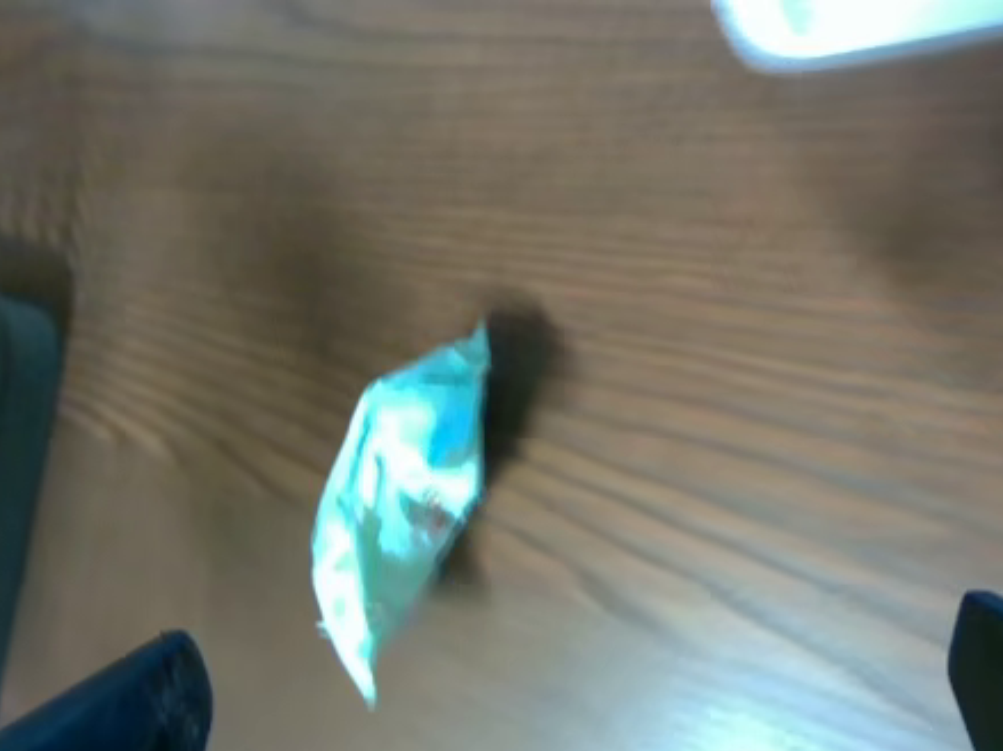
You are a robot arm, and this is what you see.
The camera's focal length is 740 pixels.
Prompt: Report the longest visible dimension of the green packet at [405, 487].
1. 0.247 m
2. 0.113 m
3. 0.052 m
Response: 2

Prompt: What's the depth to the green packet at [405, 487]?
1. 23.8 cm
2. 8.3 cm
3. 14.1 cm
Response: 1

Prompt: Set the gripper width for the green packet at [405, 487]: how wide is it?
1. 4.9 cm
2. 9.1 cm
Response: 1

